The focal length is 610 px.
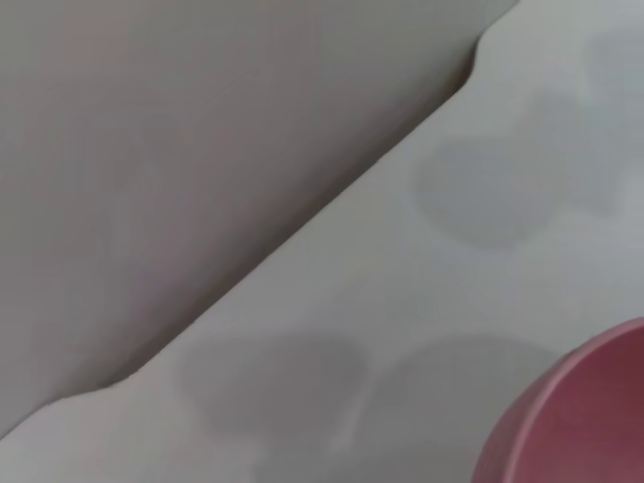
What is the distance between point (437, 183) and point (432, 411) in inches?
6.01

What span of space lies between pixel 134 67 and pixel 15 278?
0.113 metres

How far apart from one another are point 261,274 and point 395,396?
4.50 inches

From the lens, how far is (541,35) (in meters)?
0.467

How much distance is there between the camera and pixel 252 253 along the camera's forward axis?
1.366 feet

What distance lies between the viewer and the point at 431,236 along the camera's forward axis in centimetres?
38.6

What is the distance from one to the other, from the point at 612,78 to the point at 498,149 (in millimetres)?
102

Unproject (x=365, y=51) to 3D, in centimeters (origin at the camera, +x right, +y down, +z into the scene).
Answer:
(3.0, -11.5, 36.8)

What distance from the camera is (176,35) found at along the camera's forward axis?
26.6 centimetres

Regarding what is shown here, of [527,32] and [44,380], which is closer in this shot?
[44,380]

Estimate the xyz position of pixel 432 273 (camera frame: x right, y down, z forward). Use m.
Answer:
(0.071, 0.018, 0.372)

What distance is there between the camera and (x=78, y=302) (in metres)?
0.328

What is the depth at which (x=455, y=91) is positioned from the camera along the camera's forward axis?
1.574 feet

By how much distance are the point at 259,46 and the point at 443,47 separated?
0.576 ft

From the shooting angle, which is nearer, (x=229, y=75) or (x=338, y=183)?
(x=229, y=75)

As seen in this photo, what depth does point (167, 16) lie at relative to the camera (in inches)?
10.11

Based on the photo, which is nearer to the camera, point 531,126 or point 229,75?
point 229,75

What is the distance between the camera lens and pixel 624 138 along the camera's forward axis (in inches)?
16.05

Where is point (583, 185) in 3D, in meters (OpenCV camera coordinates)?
(0.170, -0.037, 0.392)

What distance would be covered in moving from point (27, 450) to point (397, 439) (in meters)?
0.206

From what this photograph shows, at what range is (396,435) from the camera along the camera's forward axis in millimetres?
325
